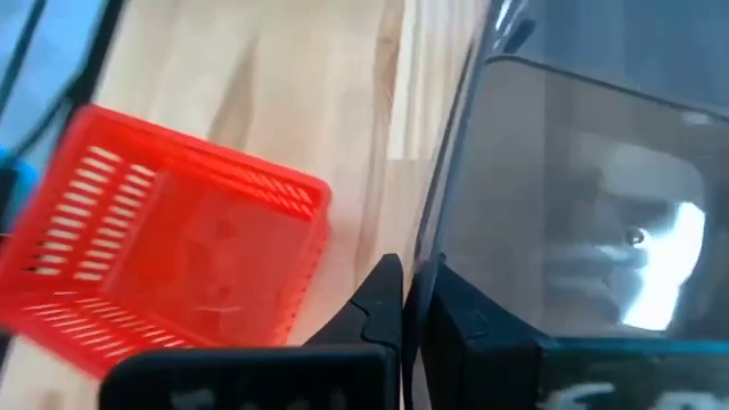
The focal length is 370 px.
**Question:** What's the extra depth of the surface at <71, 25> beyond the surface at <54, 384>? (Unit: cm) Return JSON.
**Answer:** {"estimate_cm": 6.9}

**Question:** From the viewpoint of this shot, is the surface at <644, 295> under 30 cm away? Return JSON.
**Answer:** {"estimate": true}

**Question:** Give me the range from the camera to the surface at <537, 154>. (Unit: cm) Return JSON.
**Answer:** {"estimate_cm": 20.1}

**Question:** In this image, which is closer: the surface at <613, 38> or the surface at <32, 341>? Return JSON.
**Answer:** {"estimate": "surface at <32, 341>"}

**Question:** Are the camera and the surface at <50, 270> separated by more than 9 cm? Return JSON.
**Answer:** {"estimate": true}

